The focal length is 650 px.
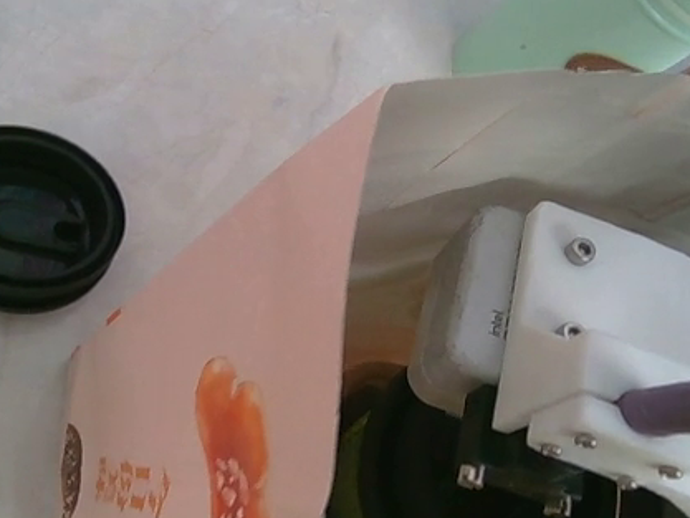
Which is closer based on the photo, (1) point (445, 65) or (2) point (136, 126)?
(2) point (136, 126)

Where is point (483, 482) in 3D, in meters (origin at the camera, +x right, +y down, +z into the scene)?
(0.027, 0.043, 0.124)

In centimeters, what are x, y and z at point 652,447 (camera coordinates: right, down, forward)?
(4.9, 3.0, 10.7)

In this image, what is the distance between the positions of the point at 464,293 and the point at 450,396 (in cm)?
2.1

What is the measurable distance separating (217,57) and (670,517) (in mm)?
351

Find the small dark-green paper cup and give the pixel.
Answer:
(353,489)

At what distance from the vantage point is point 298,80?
1.415 ft

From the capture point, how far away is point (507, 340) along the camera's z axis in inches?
4.89

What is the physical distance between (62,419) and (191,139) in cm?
17.4

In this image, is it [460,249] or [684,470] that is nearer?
[684,470]

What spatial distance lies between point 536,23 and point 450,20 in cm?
9.5

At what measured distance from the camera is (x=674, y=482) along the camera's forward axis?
0.120m

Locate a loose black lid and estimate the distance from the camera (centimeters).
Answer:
[20, 215], 29.5 centimeters

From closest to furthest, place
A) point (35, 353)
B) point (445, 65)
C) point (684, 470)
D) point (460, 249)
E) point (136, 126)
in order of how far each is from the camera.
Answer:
point (684, 470) < point (460, 249) < point (35, 353) < point (136, 126) < point (445, 65)

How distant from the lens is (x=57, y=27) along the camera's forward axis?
1.165 feet

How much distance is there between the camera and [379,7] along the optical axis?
49.0 centimetres

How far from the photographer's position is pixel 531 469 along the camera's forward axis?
0.402 ft

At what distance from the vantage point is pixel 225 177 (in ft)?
1.252

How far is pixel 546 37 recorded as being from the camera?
44.4 cm
